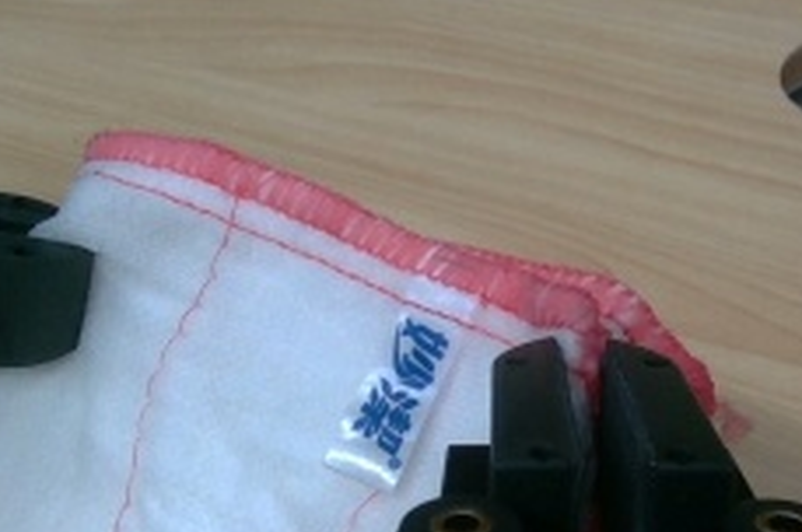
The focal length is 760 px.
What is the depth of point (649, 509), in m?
0.07
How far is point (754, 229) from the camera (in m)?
0.20
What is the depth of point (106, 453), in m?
0.12
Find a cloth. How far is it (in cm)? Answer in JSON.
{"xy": [113, 439], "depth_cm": 12.8}
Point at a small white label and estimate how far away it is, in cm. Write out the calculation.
Position in the image: (386, 411)
Endpoints: (357, 478), (432, 316)
Apparent span = √((432 - 357)² + (478 - 316)²) = 179 px
Actual span ≈ 2.5 cm
Distance = focal length · actual span / apparent span = 760 · 2.5 / 179 = 10.6 cm
